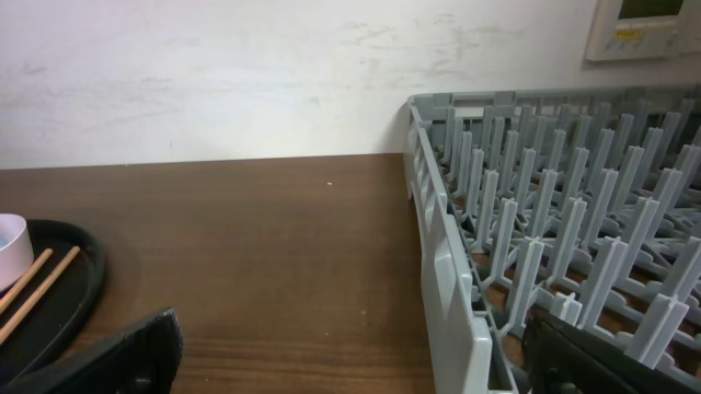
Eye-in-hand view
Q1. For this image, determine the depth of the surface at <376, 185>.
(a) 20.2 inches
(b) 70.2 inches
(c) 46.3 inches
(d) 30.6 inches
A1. (a)

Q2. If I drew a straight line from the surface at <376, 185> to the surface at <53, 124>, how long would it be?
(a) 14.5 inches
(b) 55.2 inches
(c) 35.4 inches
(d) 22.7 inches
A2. (d)

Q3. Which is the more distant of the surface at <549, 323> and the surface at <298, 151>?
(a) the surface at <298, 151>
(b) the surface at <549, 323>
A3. (a)

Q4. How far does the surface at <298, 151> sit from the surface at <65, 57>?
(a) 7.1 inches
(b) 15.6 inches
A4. (b)

